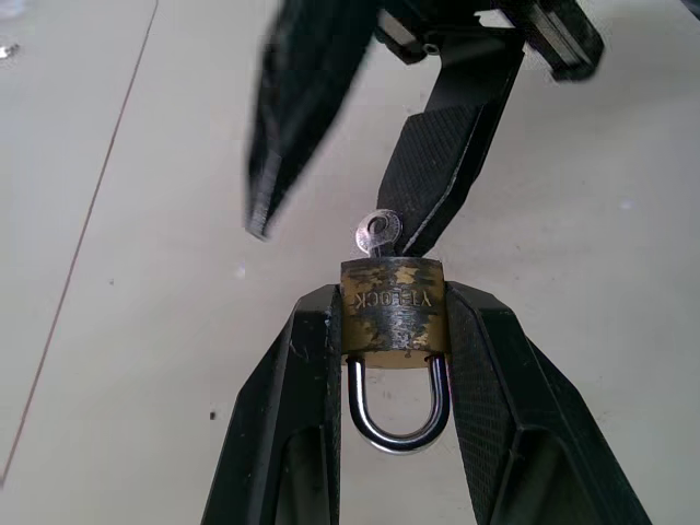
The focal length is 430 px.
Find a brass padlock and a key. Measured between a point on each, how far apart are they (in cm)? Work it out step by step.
Brass padlock: pixel (394, 305), depth ≈ 9.2 cm
Key: pixel (377, 234), depth ≈ 10.8 cm
Gap across the image ≈ 1.6 cm
Depth gap = 10.8 - 9.2 = 1.6 cm
Straight-line distance = √(gap across the image² + depth gap²) = √(1.6² + 1.6²) = 2.3 cm
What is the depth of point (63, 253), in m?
0.241
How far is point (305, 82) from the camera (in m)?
0.076
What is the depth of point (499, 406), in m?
0.063
